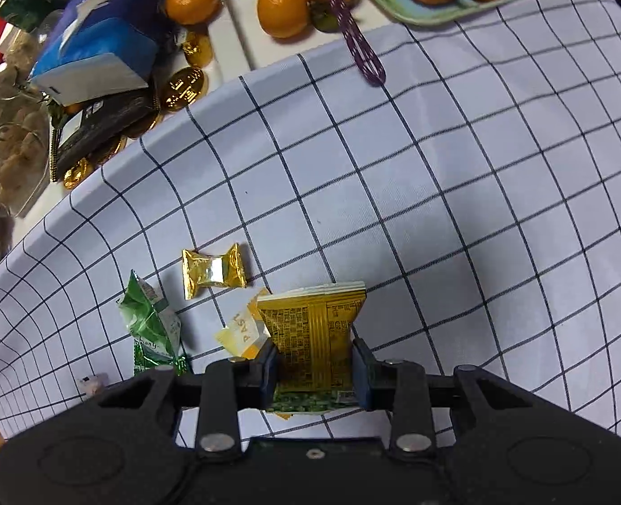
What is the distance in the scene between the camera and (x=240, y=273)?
0.211m

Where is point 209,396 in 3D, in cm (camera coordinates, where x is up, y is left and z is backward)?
(-3.4, 2.4, -7.2)

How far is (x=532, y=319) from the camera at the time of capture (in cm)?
17.6

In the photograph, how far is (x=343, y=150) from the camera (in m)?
0.210

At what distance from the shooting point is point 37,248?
23.4 cm

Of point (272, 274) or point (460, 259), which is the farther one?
point (272, 274)

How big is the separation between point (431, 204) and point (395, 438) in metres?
0.163

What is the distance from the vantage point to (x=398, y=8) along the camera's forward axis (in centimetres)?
19.6

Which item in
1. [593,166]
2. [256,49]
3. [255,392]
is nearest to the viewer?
[255,392]

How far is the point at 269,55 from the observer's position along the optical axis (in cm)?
22.7

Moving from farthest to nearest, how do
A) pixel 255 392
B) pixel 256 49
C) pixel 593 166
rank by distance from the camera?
pixel 256 49
pixel 593 166
pixel 255 392

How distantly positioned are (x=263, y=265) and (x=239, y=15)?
0.220 metres

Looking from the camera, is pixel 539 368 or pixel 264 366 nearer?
pixel 264 366

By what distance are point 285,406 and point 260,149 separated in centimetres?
16.7

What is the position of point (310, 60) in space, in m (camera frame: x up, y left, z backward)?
(0.129, 0.001, -0.200)

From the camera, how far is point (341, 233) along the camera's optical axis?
0.209 metres

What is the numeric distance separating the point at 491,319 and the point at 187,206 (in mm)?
223

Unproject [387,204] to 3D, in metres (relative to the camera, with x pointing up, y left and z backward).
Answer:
(0.030, -0.047, -0.202)

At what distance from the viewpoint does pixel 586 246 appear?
168 mm

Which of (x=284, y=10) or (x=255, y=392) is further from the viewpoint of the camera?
(x=284, y=10)

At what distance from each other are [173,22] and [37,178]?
22.2 cm

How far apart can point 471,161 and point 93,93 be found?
0.982 feet

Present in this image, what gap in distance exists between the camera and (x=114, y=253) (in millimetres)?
252
